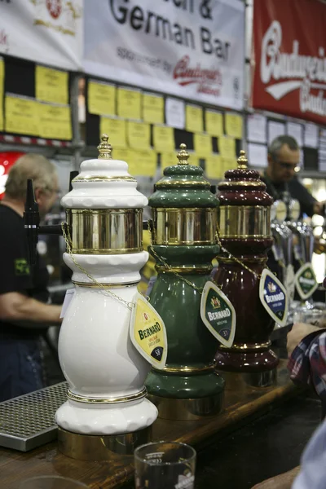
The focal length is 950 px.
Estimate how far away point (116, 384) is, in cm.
151.9
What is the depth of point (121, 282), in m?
1.533
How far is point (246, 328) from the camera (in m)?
1.900
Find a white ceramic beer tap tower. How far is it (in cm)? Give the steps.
Position in the image: (103, 308)
Edges: (95, 457), (105, 134)
Size in pixels = √((105 − 95)² + (457 − 134)²) = 323 px
True size ≈ 51.9 cm
Distance = focal length × true size / size in pixels = 950 × 51.9 / 323 = 152.6 cm
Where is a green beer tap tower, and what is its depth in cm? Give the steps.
Position in the image: (185, 291)
Edges: (182, 144), (187, 418)
Size in pixels = √((187 − 182)² + (418 − 144)²) = 274 px
True size ≈ 49.5 cm
Distance = focal length × true size / size in pixels = 950 × 49.5 / 274 = 171.6 cm
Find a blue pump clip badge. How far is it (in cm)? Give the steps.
Position in the image: (274, 297)
Edges: (264, 269), (284, 325)
Size in pixels = √((284 − 264)² + (325 − 269)²) = 59 px
True size ≈ 11.9 cm
Distance = focal length × true size / size in pixels = 950 × 11.9 / 59 = 191.6 cm
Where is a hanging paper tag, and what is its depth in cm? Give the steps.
Position in the image: (148, 332)
Edges: (136, 292), (160, 369)
Size in pixels = √((160 − 136)² + (369 − 292)²) = 81 px
True size ≈ 13.0 cm
Distance = focal length × true size / size in pixels = 950 × 13.0 / 81 = 152.5 cm
